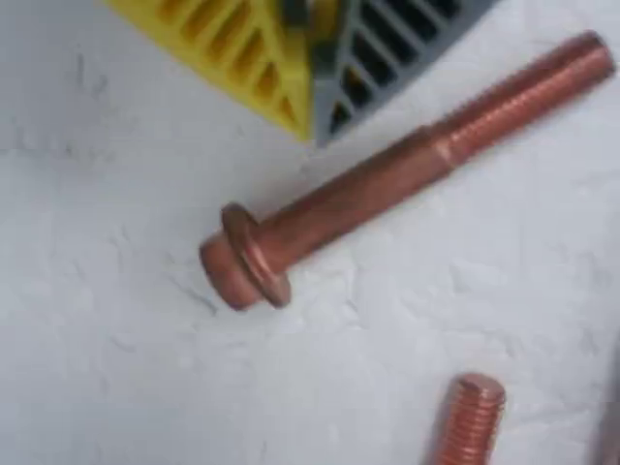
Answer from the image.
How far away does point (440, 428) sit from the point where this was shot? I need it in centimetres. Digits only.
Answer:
15.9
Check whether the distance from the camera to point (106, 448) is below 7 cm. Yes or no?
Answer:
No
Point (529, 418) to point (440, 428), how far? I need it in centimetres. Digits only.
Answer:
3.2
